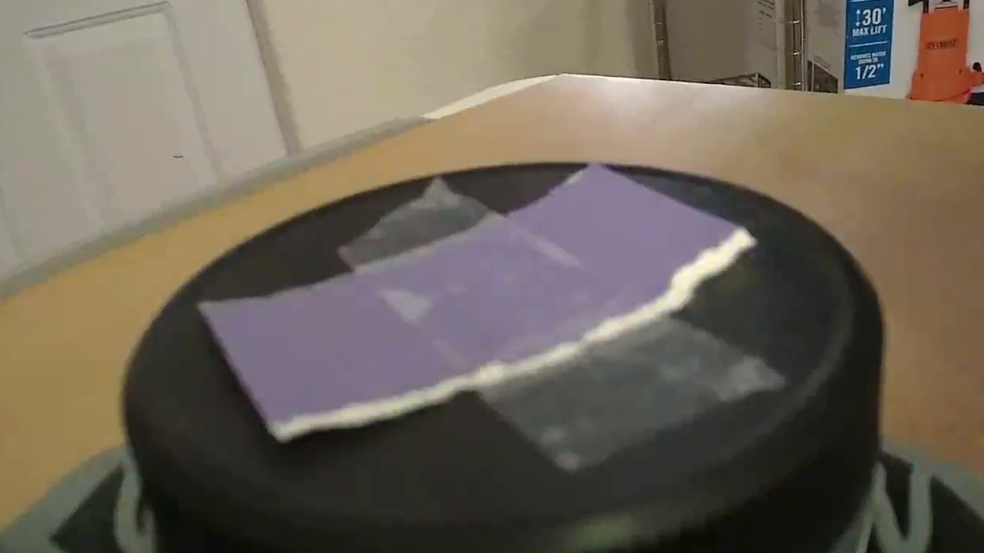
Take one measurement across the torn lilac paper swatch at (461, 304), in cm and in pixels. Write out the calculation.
Actual size ≈ 5.0 cm
Edge pixels: (241, 382), (715, 216)
Size in the image = √((715 − 241)² + (382 − 216)²) = 502 px
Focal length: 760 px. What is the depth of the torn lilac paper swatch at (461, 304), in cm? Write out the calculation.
Distance = focal length × actual size ÷ size in the image = 760 × 5.0 ÷ 502 = 7.6 cm
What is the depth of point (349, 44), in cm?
105.6
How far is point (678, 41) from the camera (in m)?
1.050
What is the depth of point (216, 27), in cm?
104.9
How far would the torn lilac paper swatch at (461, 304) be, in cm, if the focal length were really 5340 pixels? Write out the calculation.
Distance = focal length × actual size ÷ size in the image = 5340 × 5.0 ÷ 502 = 53.2 cm
